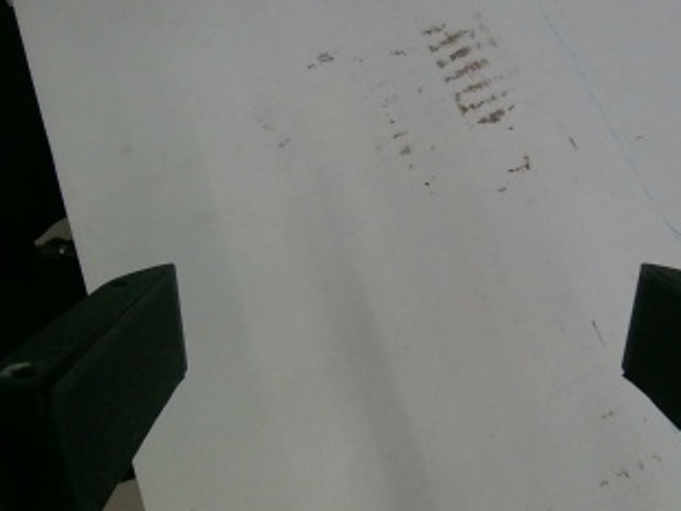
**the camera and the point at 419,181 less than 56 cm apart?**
Yep.

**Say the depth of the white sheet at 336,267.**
25.1 cm.

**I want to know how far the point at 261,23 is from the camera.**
28.7 cm.

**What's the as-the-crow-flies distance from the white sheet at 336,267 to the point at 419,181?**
6.6 cm.

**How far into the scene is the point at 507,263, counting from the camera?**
24.9 cm.

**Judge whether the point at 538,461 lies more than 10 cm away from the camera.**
Yep.

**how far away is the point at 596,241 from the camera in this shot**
25.0 cm.

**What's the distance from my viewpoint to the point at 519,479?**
22.4 cm.

